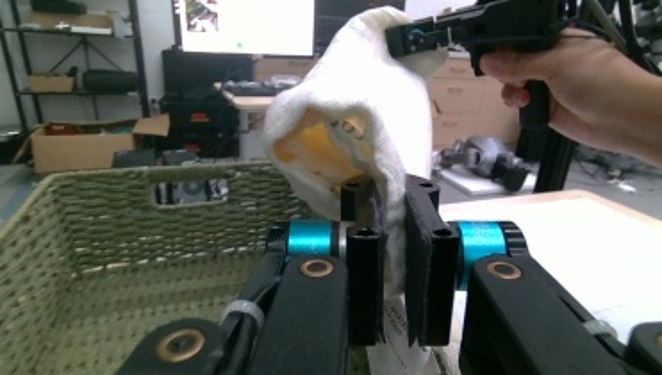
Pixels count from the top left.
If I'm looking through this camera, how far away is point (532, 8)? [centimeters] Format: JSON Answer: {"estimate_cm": 26.0}
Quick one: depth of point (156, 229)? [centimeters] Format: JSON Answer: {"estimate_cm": 44.6}
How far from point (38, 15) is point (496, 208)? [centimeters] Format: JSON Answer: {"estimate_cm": 299.9}
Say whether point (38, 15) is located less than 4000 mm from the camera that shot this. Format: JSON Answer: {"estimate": true}
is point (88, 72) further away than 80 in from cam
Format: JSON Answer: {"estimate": true}
